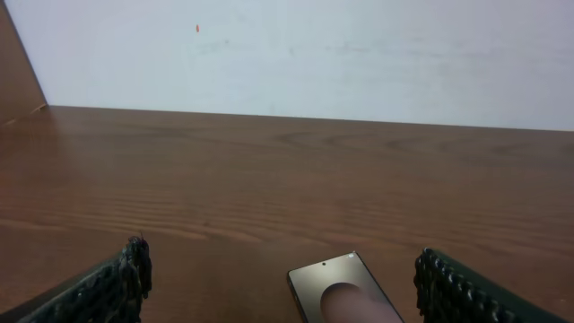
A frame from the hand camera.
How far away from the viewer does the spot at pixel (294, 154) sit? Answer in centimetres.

48.4

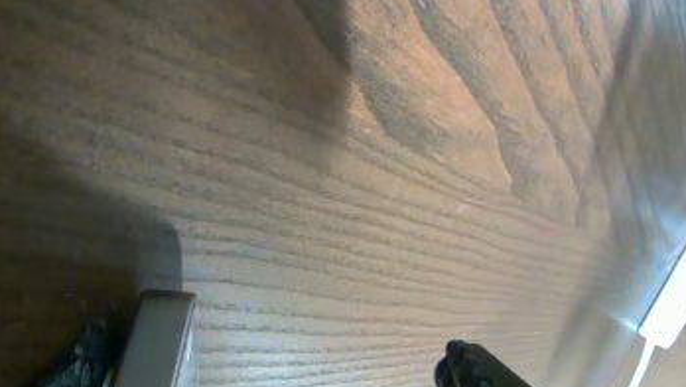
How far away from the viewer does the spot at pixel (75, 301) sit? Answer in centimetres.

8.9

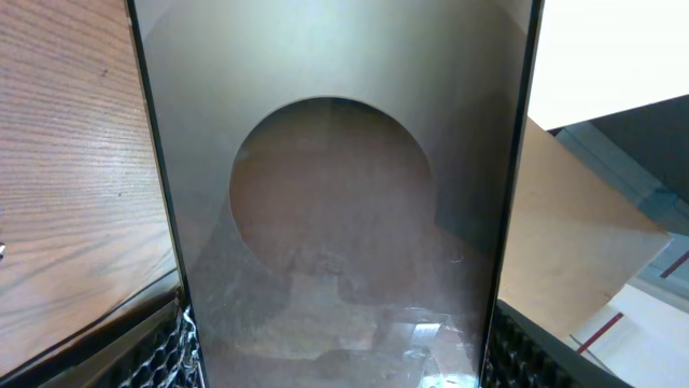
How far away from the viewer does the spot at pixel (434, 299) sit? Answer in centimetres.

8.1

